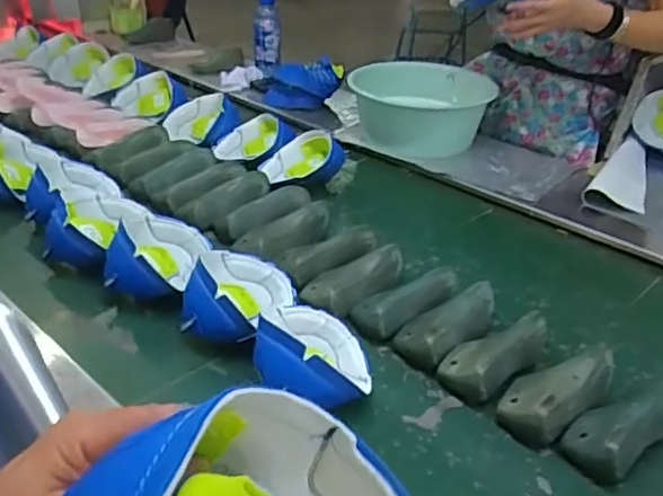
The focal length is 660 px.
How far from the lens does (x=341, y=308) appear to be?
921mm

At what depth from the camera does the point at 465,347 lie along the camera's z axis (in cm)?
84.2

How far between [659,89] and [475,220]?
24.17 inches

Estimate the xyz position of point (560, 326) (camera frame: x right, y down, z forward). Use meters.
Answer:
(0.329, 0.112, 0.952)

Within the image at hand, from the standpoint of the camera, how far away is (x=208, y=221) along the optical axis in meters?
1.093

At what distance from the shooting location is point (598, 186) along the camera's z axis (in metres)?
1.267

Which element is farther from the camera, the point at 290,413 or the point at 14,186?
the point at 14,186

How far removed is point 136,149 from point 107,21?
1.166 m

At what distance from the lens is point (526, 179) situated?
4.320 ft

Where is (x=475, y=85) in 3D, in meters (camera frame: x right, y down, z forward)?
(0.327, -0.371, 1.513)

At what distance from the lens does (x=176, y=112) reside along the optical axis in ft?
4.956

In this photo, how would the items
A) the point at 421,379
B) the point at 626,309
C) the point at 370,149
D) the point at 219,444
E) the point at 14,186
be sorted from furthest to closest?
the point at 370,149 > the point at 14,186 > the point at 626,309 > the point at 421,379 > the point at 219,444

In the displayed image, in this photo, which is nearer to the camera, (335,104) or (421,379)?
(421,379)

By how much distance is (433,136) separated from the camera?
4.724 feet

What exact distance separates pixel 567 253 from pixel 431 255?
0.235 meters

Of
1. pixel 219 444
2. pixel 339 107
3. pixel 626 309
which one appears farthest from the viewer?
pixel 339 107

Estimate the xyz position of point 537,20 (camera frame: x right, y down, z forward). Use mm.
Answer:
(388, -428, 1252)

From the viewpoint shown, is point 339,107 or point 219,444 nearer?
point 219,444

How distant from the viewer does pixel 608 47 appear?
1405mm

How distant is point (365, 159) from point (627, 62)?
59.0 centimetres

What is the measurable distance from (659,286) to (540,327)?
1.058 ft

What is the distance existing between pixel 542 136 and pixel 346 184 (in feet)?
1.496

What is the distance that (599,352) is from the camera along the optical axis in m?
0.789
